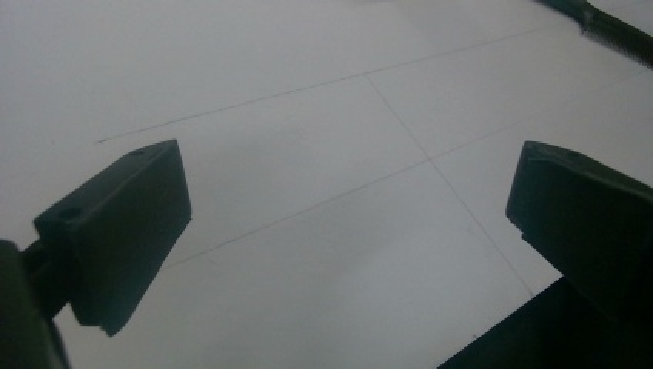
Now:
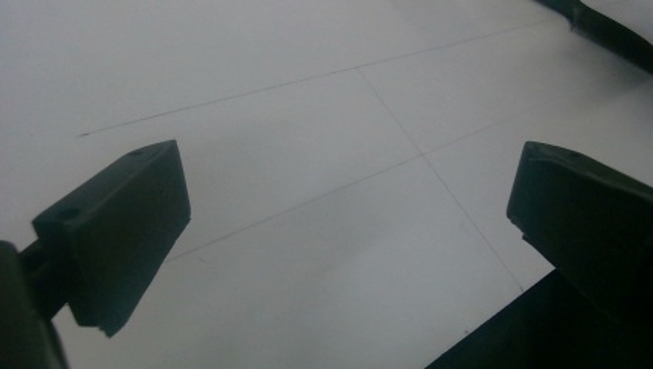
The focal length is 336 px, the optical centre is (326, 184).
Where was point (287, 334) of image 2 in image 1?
[294, 335]
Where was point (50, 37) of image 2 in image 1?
[71, 49]
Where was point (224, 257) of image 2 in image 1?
[233, 259]
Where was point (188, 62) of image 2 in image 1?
[200, 70]
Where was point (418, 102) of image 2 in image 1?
[425, 107]
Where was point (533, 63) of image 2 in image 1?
[542, 68]
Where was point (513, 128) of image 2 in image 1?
[522, 132]
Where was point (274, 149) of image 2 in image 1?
[283, 155]
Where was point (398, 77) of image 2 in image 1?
[405, 83]
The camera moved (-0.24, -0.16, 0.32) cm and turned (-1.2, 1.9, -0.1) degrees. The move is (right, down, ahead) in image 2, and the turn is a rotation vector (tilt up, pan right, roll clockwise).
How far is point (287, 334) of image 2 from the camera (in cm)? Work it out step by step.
In image 1: (294, 335)
Lens distortion: small
Without the rotation = (294, 335) rotated by (1.2, -1.9, 0.1) degrees = (283, 327)
Shift in y = 327 − 334 = -7 px, too small to triangulate
Depth ≈ 16.4 cm
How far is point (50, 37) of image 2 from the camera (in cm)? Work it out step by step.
In image 1: (71, 49)
Lens distortion: small
Without the rotation = (71, 49) rotated by (1.2, -1.9, 0.1) degrees = (51, 37)
Shift in x = 51 − 50 = 1 px, too small to triangulate
Depth ≈ 22.3 cm
